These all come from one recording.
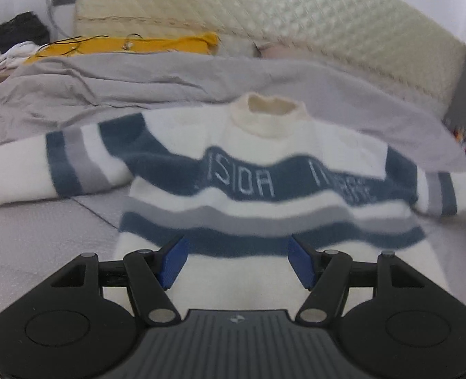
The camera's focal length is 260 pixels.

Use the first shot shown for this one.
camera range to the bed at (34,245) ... 22.6 centimetres.
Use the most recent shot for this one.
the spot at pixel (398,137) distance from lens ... 65.0 centimetres.
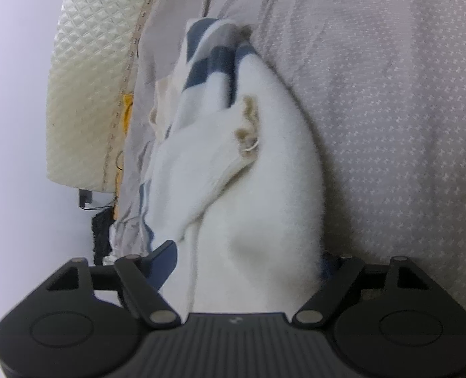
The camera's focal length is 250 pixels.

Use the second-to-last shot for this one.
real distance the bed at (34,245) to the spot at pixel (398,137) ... 87.4 centimetres.
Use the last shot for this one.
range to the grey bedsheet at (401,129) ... 10.9 centimetres.
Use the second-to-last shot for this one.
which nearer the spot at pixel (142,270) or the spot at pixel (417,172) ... The spot at pixel (142,270).
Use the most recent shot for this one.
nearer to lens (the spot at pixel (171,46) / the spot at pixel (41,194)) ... The spot at pixel (171,46).
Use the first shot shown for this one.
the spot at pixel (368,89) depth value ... 64.3 centimetres.
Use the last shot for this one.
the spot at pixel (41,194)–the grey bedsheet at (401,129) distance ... 168.5 centimetres.
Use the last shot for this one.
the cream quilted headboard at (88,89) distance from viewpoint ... 85.3 centimetres.
